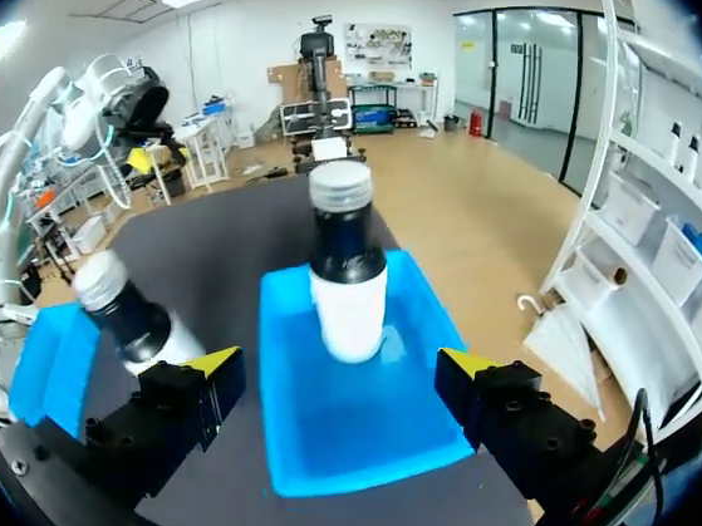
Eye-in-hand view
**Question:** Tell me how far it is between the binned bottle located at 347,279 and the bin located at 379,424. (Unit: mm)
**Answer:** 149 millimetres

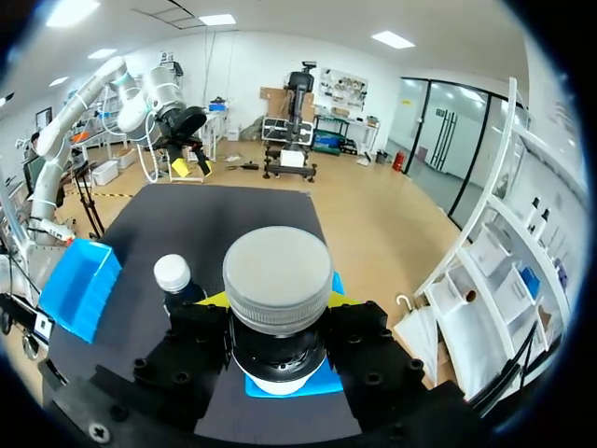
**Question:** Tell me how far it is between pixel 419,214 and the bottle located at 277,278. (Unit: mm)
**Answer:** 3032 millimetres

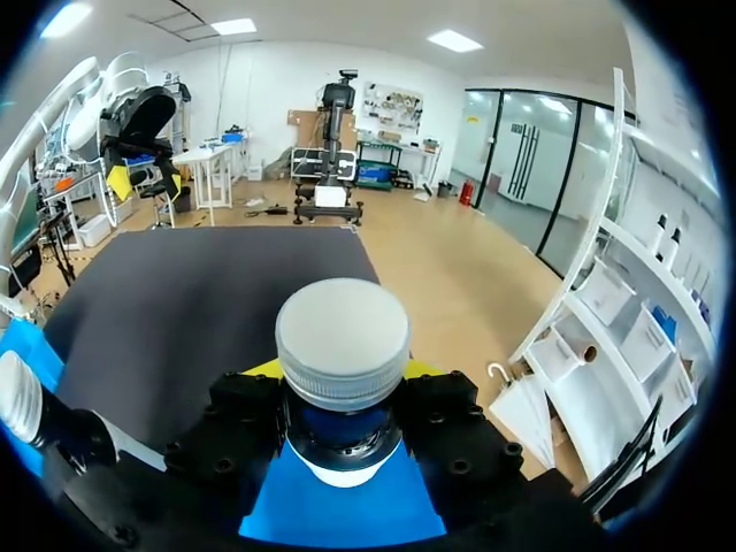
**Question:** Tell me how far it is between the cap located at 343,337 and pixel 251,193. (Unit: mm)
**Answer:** 3371 millimetres

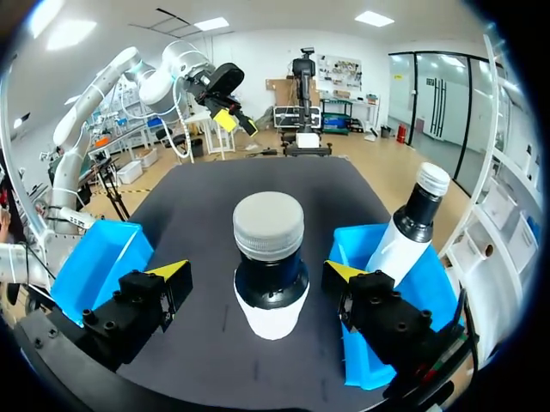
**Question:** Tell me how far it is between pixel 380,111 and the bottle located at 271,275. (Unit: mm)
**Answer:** 5248 millimetres

